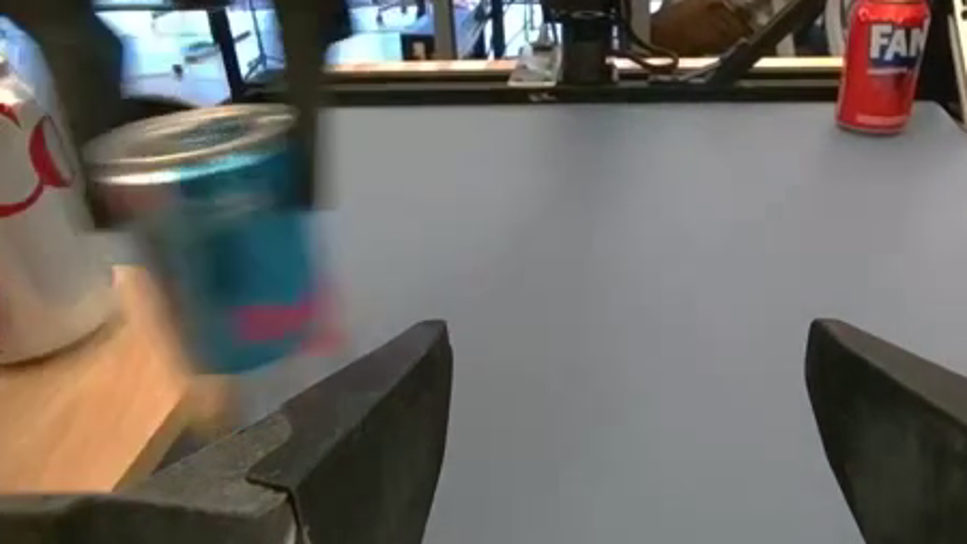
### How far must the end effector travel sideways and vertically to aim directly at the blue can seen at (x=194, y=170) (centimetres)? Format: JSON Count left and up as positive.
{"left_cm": 11.2, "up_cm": 0.7}

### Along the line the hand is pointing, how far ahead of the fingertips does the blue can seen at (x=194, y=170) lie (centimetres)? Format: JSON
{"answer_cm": 8.8}

